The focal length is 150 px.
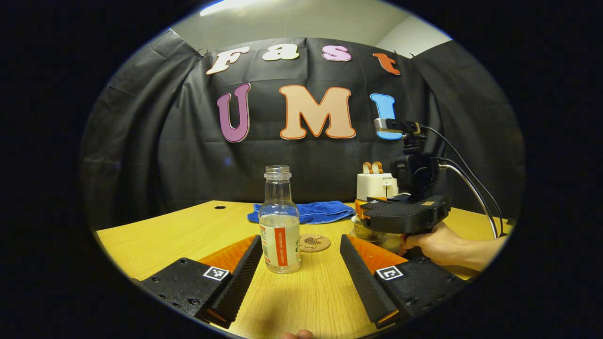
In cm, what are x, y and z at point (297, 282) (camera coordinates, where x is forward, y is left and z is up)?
(17.0, 0.6, -19.3)

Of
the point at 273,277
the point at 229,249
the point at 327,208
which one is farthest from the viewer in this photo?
the point at 327,208

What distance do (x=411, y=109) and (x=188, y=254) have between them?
1122 millimetres

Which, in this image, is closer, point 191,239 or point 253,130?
point 191,239

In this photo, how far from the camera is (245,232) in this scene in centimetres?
36.0

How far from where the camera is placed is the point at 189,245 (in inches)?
9.47

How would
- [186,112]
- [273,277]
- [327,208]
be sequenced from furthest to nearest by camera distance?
[186,112] → [327,208] → [273,277]

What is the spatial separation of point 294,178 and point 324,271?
19.73 inches

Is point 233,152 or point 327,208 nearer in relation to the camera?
point 327,208

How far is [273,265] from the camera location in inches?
7.54

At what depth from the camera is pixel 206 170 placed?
2.209ft

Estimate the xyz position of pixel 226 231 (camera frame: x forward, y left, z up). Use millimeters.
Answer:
(360, 214, -195)

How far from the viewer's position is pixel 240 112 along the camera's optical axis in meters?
0.63

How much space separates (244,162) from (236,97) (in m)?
0.39

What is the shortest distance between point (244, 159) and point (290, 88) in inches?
17.58

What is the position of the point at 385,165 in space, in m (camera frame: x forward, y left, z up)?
(0.645, -0.404, 0.034)

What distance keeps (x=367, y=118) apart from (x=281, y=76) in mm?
490

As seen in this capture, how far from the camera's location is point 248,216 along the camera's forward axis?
0.45 meters

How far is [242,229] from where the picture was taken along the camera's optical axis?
15.13 inches

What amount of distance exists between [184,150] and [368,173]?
0.94 metres

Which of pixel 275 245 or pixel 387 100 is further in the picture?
pixel 387 100

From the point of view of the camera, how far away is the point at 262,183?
0.69 meters

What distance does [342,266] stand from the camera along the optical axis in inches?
8.17
